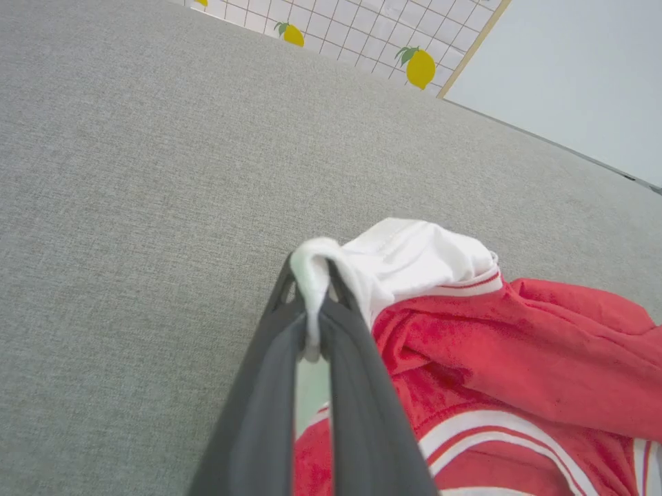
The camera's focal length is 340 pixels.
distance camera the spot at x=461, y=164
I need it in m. 0.336m
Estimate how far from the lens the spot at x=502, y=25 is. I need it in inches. 37.0in
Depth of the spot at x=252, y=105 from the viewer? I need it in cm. 26.7cm
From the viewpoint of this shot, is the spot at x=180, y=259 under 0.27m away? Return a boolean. true
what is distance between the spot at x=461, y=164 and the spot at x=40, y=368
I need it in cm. 35.2cm
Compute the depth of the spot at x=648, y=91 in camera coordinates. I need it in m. 1.105m
